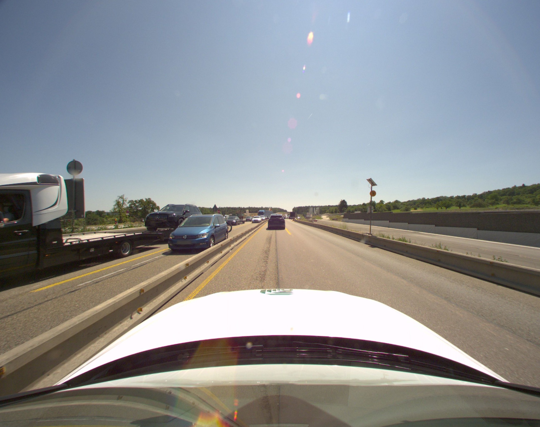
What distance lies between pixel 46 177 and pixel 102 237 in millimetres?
2808

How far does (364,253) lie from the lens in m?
7.98

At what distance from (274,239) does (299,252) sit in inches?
172

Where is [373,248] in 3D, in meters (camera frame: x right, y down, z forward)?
(4.64, 1.66, 9.38)

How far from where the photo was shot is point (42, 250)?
496cm

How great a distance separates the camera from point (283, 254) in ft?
25.3

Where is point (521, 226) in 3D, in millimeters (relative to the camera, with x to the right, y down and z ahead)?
(38164, 2118, 31093)

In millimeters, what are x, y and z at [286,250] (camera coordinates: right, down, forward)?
(525, 1584, 8544)

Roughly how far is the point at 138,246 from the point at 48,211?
12.2ft

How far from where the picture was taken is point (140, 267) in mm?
6110

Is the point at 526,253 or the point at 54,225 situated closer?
the point at 54,225

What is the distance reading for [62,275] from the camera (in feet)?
17.9

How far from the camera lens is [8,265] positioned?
4.36m

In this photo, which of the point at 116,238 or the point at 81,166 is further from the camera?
the point at 81,166

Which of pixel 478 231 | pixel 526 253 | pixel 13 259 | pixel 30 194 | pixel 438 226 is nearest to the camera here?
pixel 13 259

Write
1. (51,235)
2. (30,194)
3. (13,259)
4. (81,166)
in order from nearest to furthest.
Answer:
(13,259), (30,194), (51,235), (81,166)

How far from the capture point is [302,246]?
952 cm

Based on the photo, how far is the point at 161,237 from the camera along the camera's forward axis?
1008 centimetres

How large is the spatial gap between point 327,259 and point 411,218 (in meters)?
62.2

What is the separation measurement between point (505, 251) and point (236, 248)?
29310 mm

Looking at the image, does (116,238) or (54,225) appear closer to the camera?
(54,225)

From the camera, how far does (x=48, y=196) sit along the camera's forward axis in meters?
5.16

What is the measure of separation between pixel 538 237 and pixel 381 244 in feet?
124
